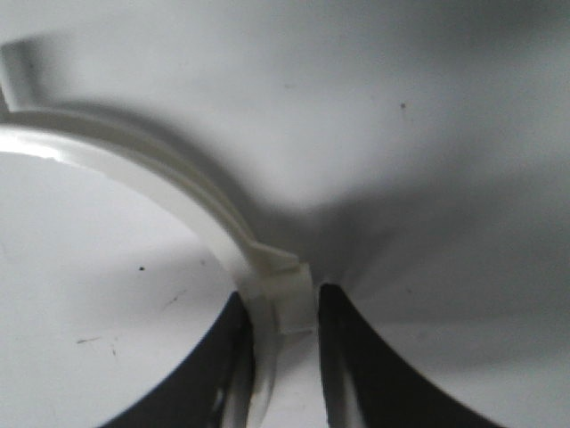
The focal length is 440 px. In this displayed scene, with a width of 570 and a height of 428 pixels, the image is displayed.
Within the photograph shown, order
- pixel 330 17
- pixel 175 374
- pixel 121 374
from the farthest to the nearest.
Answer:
pixel 121 374, pixel 330 17, pixel 175 374

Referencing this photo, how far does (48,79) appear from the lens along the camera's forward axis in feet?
0.383

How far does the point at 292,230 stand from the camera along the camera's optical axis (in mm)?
128

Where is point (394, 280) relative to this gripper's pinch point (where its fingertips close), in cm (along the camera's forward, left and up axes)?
(1.6, -3.1, 0.9)

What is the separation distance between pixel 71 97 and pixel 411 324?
0.118 meters

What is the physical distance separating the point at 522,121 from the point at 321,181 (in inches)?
2.19

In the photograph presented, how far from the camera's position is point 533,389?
14.4 centimetres

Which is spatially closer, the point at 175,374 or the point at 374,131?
the point at 175,374

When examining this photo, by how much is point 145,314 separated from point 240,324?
0.182 feet

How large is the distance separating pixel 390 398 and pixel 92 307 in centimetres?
10.4

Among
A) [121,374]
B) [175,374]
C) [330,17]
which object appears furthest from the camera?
[121,374]

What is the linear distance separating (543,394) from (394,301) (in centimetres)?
6.1

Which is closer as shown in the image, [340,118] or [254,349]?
[254,349]

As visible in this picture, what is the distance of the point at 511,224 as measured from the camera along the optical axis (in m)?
0.127

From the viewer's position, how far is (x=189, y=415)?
63 mm

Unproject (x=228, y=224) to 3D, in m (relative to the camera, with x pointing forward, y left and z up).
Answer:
(0.115, 0.014, -0.005)

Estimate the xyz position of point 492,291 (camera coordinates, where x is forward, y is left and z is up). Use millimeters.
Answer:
(134, -63, -26)

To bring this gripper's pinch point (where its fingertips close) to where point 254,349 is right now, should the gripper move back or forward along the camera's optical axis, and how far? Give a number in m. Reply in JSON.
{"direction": "back", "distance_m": 0.033}

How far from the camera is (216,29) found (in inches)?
4.43

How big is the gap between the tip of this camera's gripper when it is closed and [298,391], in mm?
39

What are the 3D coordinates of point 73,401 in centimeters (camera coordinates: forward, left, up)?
(14.9, 7.0, -6.6)

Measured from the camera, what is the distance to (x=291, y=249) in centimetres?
13.0

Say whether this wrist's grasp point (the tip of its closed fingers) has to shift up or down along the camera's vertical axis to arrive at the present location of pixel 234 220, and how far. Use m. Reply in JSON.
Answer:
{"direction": "up", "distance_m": 0.027}

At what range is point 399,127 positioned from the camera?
4.69 inches

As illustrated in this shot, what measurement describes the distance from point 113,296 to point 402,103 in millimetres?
102

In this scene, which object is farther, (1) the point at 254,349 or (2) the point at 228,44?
(2) the point at 228,44

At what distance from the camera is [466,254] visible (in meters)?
0.130
